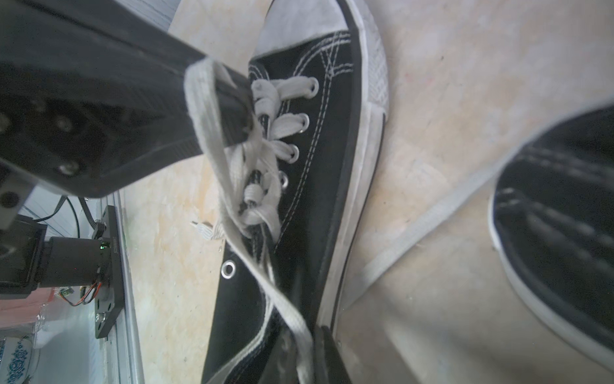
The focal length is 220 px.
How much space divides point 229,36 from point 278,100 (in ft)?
0.632

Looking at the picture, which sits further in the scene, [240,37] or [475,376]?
[240,37]

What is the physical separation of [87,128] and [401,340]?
13.6 cm

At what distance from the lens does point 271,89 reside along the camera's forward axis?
118mm

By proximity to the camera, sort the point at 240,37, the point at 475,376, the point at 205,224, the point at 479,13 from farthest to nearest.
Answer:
1. the point at 240,37
2. the point at 205,224
3. the point at 479,13
4. the point at 475,376

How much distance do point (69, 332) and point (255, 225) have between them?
54.5 centimetres

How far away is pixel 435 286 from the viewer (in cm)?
8.9

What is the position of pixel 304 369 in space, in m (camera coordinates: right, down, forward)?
(-0.001, 0.061, 0.078)

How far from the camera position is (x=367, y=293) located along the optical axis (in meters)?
0.104

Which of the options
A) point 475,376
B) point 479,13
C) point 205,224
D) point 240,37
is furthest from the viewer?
point 240,37

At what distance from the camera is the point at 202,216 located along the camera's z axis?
0.208 meters

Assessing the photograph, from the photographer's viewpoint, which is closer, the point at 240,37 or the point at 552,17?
the point at 552,17

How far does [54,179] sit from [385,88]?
12.9 cm

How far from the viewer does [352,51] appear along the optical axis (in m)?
0.104

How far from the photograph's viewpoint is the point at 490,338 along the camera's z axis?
0.075m

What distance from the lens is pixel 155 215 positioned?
0.907ft

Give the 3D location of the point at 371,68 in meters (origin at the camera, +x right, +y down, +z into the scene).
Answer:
(0.029, -0.051, 0.101)

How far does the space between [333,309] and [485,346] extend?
0.055 m

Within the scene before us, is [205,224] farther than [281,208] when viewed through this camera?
Yes

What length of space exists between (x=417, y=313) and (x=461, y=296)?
0.018 metres

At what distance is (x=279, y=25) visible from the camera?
5.08 inches

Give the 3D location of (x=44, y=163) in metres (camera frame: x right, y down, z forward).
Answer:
(-0.080, -0.008, 0.068)

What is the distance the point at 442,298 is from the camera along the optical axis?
0.283 feet
